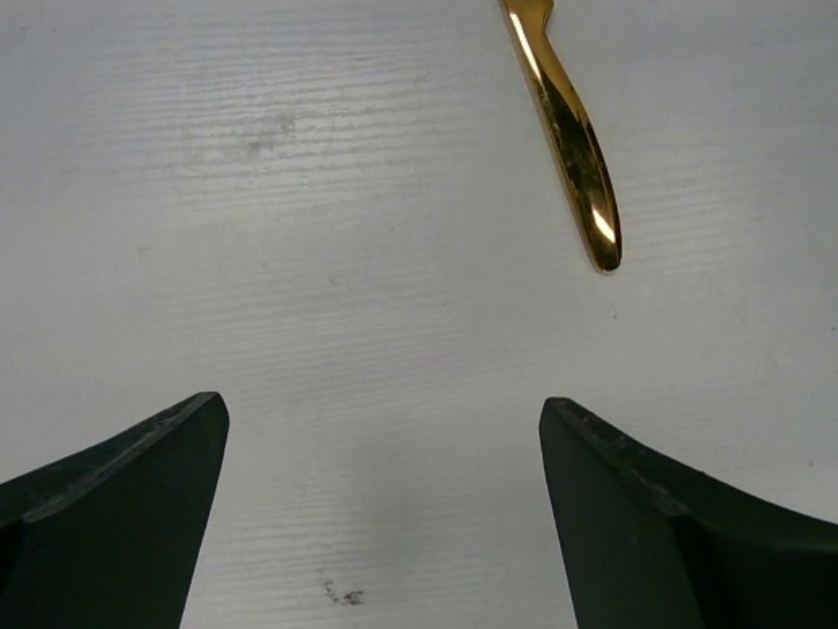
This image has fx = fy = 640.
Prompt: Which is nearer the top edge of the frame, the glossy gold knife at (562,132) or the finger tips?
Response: the glossy gold knife at (562,132)

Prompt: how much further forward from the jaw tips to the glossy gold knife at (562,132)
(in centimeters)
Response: 13.1 cm

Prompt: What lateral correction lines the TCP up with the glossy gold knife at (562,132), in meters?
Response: right by 0.065 m

